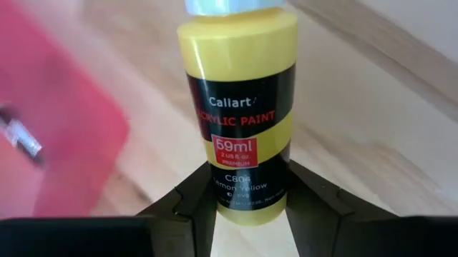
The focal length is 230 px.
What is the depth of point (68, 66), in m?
0.199
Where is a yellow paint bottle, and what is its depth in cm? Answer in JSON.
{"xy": [237, 38], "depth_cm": 5.4}
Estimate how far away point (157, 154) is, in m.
0.181
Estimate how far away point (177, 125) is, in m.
0.164
